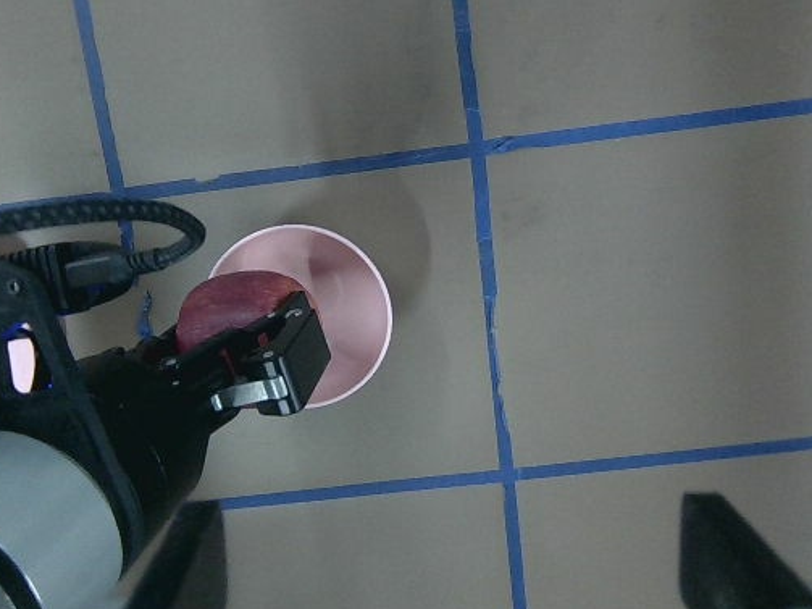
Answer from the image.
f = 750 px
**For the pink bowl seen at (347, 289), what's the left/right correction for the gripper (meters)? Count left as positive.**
0.046

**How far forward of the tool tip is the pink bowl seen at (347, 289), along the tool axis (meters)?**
0.355

